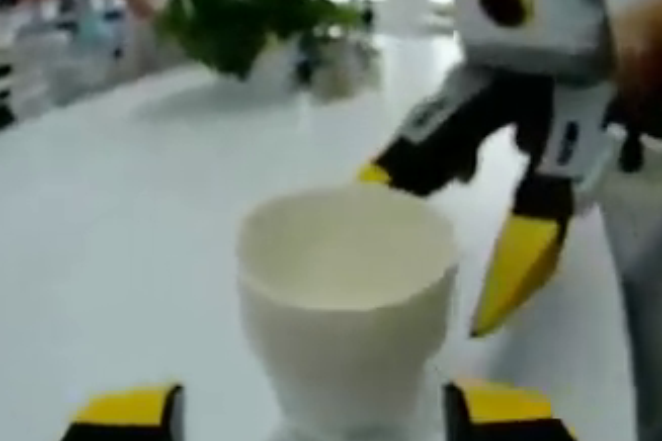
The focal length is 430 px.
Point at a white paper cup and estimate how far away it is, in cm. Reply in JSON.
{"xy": [347, 263], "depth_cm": 13.4}
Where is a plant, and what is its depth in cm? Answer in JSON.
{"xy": [233, 9], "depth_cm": 66.1}
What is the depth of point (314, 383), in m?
0.132
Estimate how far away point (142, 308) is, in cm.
28.6
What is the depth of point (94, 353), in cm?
24.5
